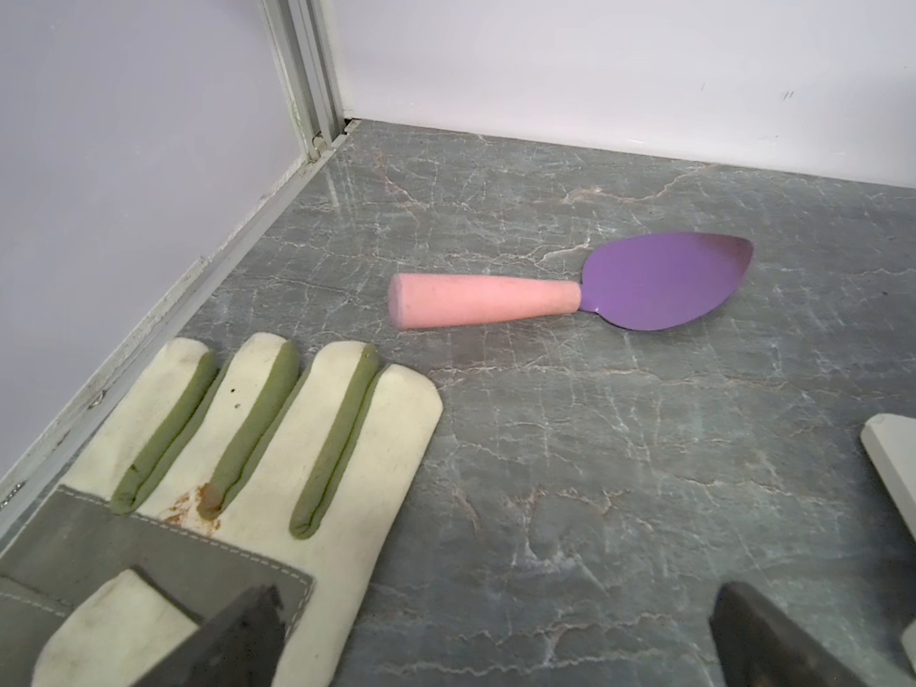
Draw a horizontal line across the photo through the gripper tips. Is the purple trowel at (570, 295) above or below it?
Above
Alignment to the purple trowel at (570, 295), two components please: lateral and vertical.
4.6 centimetres right, then 0.5 centimetres up
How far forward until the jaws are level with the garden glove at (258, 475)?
8.4 centimetres
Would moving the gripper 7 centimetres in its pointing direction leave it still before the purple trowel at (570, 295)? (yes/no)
Yes
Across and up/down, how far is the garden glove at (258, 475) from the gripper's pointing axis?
9.5 centimetres left, then 3.8 centimetres down
